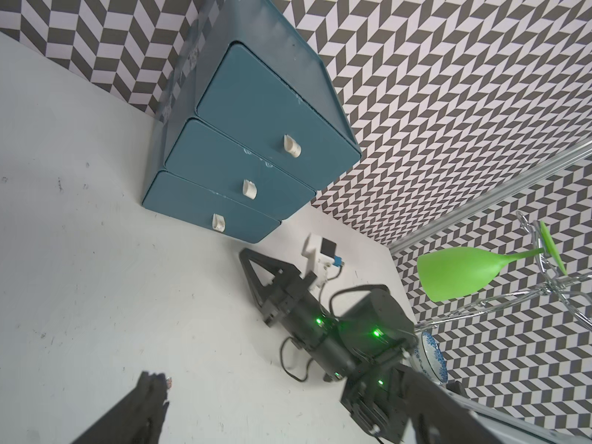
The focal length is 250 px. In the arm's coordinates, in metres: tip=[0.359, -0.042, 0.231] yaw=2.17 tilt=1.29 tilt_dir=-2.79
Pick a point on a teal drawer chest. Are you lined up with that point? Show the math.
Teal drawer chest: at (252, 142)
Going straight down, the gripper lands at: (110, 428)
Gap right in the picture: about 0.010 m
Gap up in the picture: about 0.223 m
Picture right, in the arm's axes = (cos(yaw), sin(yaw)) = (cos(2.17), sin(2.17)) = (-0.564, 0.826)
Picture up, in the arm's axes = (-sin(yaw), cos(yaw)) = (-0.826, -0.564)
Move = gap right * picture right + gap up * picture up = 0.010 * (-0.564, 0.826) + 0.223 * (-0.826, -0.564) = (-0.190, -0.118) m
Goal = tip + move = (0.359, -0.042) + (-0.190, -0.118) = (0.169, -0.160) m
Length of the move = sqrt((-0.190)^2 + (-0.118)^2) = 0.224 m
Lined up (within 0.02 m)? 0.224 >= 0.02, so no
